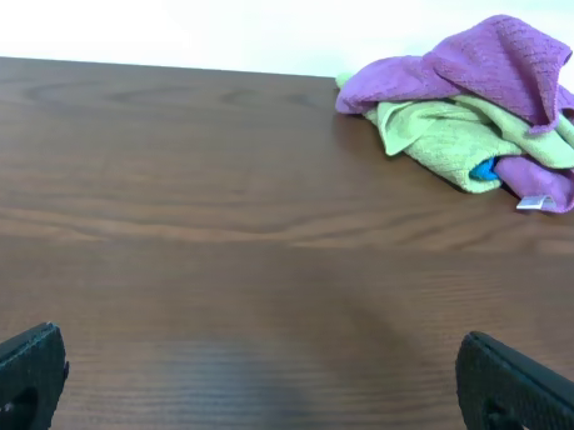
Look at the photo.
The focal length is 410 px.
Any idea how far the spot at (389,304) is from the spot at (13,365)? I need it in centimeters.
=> ~26.5 cm
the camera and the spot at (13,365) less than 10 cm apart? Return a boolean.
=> true
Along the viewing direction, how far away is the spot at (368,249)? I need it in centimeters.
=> ~34.2 cm
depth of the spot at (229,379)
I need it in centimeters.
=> ~24.2 cm
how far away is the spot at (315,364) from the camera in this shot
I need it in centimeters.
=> ~25.9 cm
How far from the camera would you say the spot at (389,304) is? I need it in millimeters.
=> ~302 mm
